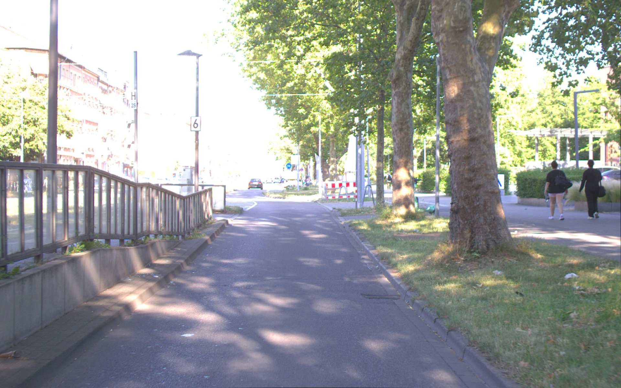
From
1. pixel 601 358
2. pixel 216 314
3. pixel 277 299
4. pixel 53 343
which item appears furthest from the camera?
pixel 277 299

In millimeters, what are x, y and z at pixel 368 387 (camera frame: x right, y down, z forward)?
(459, 1486, 8398)

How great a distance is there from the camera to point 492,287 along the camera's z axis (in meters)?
14.4

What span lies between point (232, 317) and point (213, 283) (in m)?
3.93

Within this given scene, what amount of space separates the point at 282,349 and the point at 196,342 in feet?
2.76

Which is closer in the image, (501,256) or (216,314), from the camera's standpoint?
(216,314)

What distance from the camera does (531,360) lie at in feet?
28.5

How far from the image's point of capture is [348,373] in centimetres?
901

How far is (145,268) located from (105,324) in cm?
540

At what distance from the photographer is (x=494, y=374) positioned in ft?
28.4

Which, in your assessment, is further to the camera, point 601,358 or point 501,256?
point 501,256

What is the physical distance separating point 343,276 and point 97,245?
5836 millimetres

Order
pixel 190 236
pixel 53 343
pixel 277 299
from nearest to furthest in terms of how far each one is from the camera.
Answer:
pixel 53 343 < pixel 277 299 < pixel 190 236

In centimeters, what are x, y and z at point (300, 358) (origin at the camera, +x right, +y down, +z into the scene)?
(-7, 145, 961)

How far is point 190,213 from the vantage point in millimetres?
23667

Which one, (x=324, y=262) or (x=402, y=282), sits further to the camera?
(x=324, y=262)

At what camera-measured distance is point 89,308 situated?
11.6m

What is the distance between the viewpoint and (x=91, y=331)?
401 inches

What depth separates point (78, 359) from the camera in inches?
351

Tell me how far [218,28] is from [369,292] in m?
50.6

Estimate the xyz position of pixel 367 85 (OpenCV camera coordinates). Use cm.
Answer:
(195, -340, 3638)

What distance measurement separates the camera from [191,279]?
653 inches

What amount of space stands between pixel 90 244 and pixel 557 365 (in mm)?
6005
